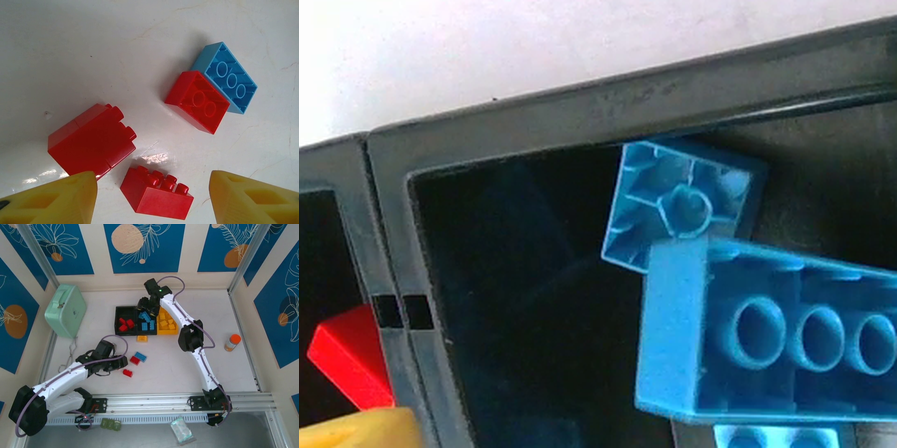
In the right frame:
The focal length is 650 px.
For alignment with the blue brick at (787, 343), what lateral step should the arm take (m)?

From here, 0.025 meters to the right.

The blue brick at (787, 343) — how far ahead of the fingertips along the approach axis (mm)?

It's 35 millimeters.

